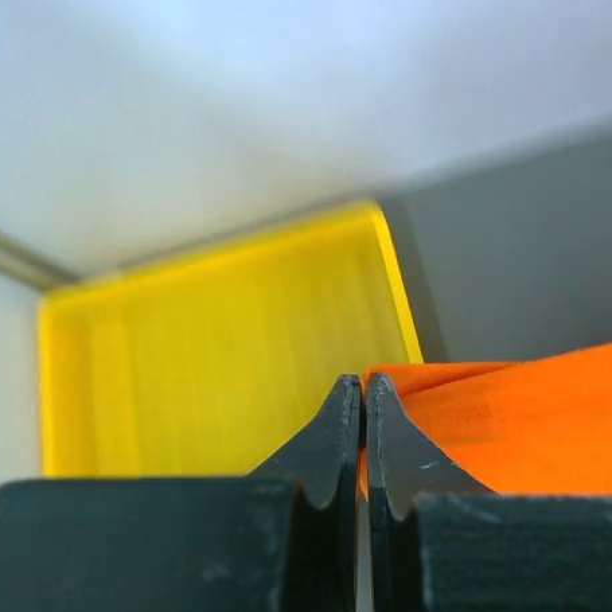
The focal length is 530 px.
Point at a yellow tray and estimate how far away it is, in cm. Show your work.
Position in the image: (184, 365)
Opposite edges: (42, 413), (408, 306)
Size in the image = √((408 − 42)² + (413 − 306)²) = 381 px
Physical size ≈ 37.6 cm
Depth = focal length × physical size / size in the image = 530 × 37.6 / 381 = 52.3 cm
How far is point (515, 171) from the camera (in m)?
0.562
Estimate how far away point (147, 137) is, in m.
0.429
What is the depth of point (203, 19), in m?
0.341
